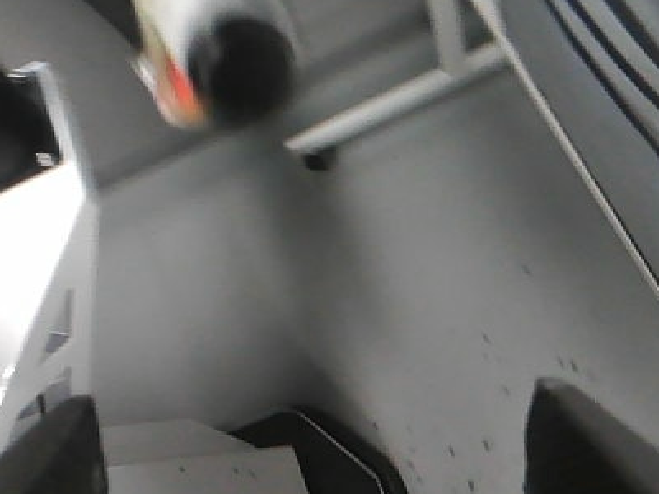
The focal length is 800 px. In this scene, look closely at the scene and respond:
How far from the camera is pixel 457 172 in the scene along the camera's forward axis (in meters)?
1.26

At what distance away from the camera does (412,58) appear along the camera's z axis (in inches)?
52.21

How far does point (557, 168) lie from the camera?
3.982 ft

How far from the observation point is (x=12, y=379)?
0.51 metres

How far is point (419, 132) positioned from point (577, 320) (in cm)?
39.4

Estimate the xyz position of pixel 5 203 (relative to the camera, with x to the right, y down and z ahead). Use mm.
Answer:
(-200, -27, 498)

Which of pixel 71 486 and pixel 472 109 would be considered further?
pixel 472 109

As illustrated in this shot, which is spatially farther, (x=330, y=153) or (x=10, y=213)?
(x=330, y=153)

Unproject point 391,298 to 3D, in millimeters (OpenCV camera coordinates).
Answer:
(93, 78, 1219)

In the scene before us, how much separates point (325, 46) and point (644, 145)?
0.80 m

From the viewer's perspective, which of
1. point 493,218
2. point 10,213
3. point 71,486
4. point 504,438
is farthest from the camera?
point 493,218

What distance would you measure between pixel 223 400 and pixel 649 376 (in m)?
0.60

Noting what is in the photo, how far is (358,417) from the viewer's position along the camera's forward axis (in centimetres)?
116.2

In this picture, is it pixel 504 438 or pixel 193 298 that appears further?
pixel 193 298

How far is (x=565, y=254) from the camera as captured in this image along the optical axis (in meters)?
1.16

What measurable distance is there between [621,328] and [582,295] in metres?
0.07

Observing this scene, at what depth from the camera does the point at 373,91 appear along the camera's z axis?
4.404ft

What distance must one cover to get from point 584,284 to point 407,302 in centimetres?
25.0

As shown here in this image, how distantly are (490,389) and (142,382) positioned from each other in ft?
1.78

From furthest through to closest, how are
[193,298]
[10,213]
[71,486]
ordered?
[193,298], [10,213], [71,486]

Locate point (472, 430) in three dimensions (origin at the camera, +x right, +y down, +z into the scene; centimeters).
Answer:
(19.2, 24.8, 110.1)

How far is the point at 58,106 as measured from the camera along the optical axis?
0.51 meters

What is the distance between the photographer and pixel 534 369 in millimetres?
1110
